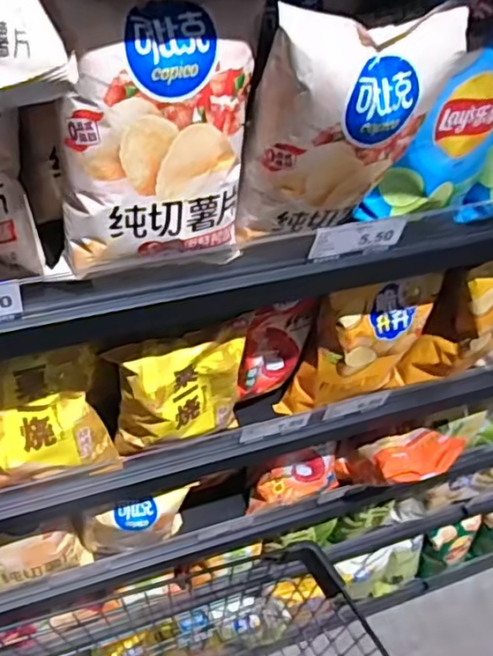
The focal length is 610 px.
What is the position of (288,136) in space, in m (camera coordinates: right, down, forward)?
(0.026, -0.129, 0.438)

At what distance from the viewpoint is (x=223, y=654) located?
3.917 ft

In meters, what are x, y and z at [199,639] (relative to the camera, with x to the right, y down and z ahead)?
(-0.093, 0.626, 1.168)

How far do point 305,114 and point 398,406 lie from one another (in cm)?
52.5

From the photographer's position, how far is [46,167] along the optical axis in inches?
18.56

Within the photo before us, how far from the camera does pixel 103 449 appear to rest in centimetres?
65.0

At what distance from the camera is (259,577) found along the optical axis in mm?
1121

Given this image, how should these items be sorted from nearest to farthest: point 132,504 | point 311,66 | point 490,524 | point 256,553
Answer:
1. point 311,66
2. point 132,504
3. point 256,553
4. point 490,524

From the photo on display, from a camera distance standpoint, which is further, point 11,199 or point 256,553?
point 256,553

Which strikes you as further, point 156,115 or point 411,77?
point 411,77

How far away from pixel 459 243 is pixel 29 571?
0.645 meters

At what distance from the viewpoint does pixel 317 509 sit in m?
0.992

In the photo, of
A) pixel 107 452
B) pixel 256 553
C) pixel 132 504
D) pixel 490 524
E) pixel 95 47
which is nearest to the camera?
pixel 95 47

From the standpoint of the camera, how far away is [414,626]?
5.039ft

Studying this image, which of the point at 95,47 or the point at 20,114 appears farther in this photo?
the point at 20,114

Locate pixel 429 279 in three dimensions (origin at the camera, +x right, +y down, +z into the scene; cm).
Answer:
(19.5, -4.9, 70.5)

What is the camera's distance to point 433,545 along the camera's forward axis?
1.386m

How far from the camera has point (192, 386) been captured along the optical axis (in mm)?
614

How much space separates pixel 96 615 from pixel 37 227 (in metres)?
0.846

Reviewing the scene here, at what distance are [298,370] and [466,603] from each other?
1.238 metres

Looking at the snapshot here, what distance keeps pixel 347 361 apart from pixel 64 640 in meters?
0.786

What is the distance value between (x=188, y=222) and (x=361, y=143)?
0.129 metres

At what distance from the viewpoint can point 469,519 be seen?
4.572 ft
